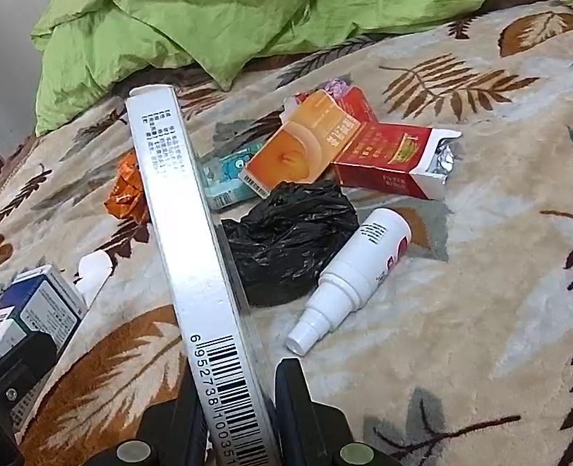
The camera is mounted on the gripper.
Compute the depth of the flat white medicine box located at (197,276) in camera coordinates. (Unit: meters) 0.098 meters
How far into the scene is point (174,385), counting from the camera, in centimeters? 23.5 centimeters
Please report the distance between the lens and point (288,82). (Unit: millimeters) 505 millimeters
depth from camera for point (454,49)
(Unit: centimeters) 44.8 centimeters
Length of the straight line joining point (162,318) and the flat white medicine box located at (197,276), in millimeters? 204 millimeters
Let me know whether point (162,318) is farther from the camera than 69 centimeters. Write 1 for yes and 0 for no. 0
